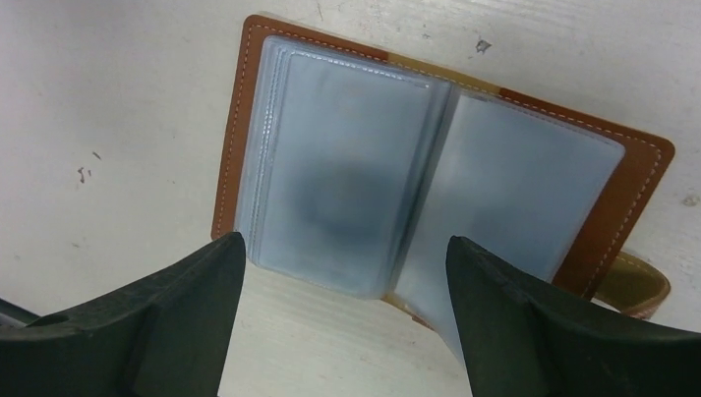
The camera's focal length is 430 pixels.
The surface at column 15, row 124 lies at a distance from the surface at column 99, row 116 of about 5.5 cm.
The camera is separated from the surface at column 370, row 368 by 21.6 cm.
The surface at column 89, row 231 is at a depth of 23.1 cm.
Straight-line distance, the surface at column 319, row 44 to the surface at column 370, row 368: 15.5 cm.
The vector from the surface at column 89, row 231 to the surface at column 674, row 320 has a length of 28.0 cm.
The distance between the lens and the surface at column 439, row 139 is 15.5 cm.
From the camera, the surface at column 99, row 116 is more distant than the surface at column 674, row 320 by 3.4 cm.
Of the surface at column 15, row 124 and the surface at column 319, row 44, the camera is farther from the surface at column 15, row 124.
